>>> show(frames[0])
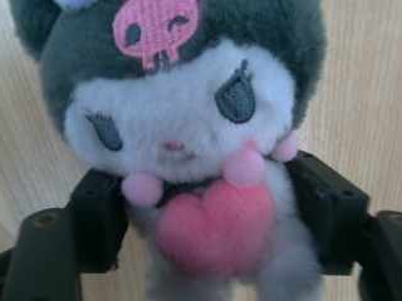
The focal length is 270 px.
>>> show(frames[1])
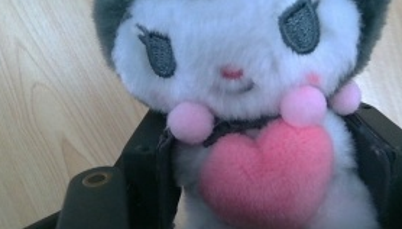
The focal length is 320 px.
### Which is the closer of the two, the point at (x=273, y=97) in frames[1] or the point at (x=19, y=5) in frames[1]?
point at (x=273, y=97) in frames[1]

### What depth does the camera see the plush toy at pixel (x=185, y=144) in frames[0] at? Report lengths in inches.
2.7

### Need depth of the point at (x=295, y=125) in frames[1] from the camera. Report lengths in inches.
2.8

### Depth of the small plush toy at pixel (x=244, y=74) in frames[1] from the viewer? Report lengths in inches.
2.7

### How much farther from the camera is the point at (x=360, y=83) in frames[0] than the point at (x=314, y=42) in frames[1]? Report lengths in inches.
1.8

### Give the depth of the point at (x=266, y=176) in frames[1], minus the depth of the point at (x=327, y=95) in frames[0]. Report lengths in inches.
-1.6

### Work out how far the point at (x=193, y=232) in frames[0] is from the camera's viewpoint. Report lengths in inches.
2.8

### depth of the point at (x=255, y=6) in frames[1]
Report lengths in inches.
2.5

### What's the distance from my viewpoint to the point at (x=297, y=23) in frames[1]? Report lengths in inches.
2.5

